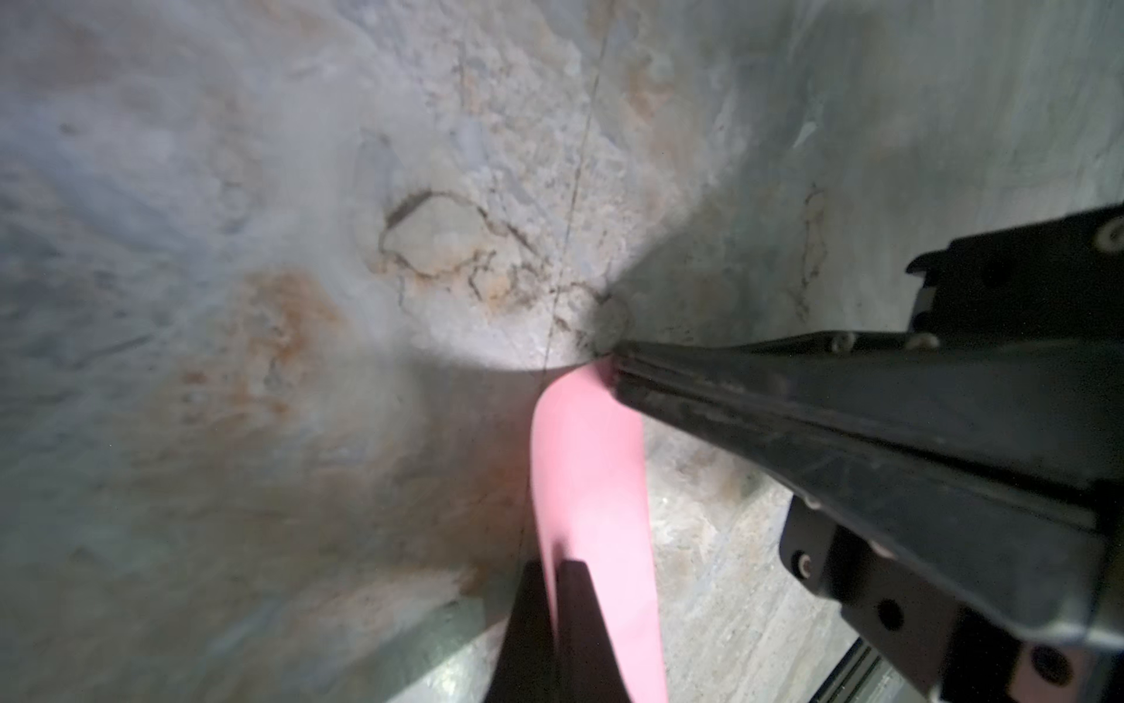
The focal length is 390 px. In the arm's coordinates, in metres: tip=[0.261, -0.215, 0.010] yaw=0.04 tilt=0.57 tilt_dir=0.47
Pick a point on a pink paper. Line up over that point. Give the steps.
Pink paper: pixel (589, 474)
Going straight down, the gripper lands at: (545, 567)
Offset right in the image: about 0.013 m
Offset up in the image: about 0.022 m
Image right, in the arm's axes = (cos(yaw), sin(yaw)) = (cos(0.04), sin(0.04)) = (0.999, 0.040)
Image up, in the arm's axes = (-sin(yaw), cos(yaw)) = (-0.040, 0.999)
Move = offset right * image right + offset up * image up = 0.013 * (0.999, 0.040) + 0.022 * (-0.040, 0.999) = (0.012, 0.022) m
Target = tip + move = (0.261, -0.215) + (0.012, 0.022) = (0.273, -0.193) m
Length of the move = sqrt(0.012^2 + 0.022^2) = 0.025 m
Lined up to begin with (within 0.02 m)? 0.025 >= 0.02, so no
